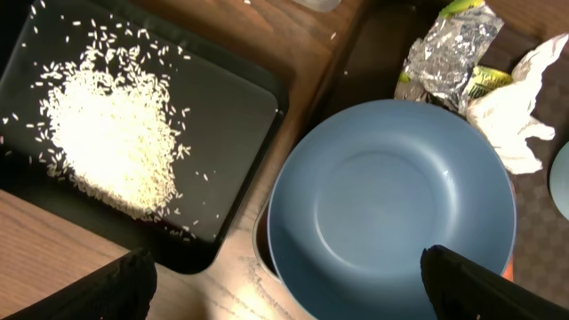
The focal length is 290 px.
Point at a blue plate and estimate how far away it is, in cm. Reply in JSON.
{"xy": [392, 187], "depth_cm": 27.7}
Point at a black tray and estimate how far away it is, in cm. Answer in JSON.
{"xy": [234, 94], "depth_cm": 27.3}
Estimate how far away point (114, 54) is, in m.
0.27
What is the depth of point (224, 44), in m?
0.27
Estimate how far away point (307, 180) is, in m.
0.26
